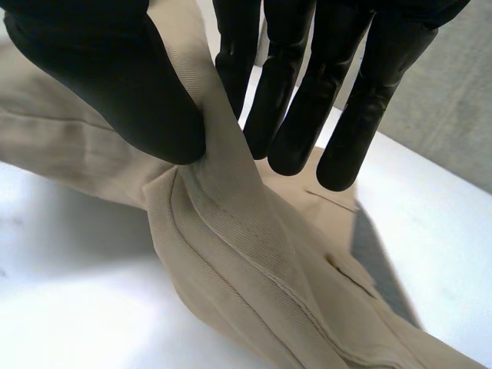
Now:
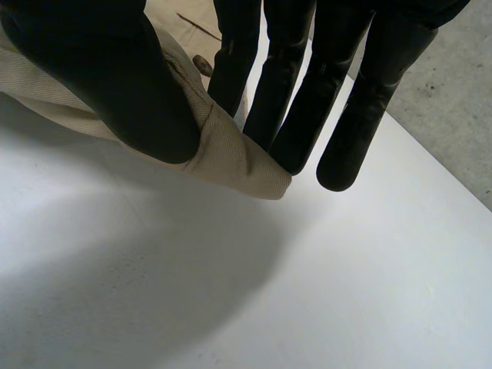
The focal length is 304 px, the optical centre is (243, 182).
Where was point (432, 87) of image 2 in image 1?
out of view
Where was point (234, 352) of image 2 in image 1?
out of view
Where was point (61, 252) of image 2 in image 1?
out of view
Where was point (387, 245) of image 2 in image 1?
out of view
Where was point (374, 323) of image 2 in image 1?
out of view
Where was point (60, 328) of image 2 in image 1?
out of view
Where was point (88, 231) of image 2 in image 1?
out of view
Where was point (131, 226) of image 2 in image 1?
out of view
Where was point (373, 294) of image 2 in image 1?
out of view
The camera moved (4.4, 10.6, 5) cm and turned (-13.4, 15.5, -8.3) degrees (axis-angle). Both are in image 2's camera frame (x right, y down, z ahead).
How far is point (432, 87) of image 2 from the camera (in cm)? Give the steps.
In image 1: out of view, so can't triangulate
Depth ~ 51.5 cm
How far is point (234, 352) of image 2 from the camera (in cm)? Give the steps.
In image 1: out of view, so can't triangulate
Depth ~ 12.7 cm
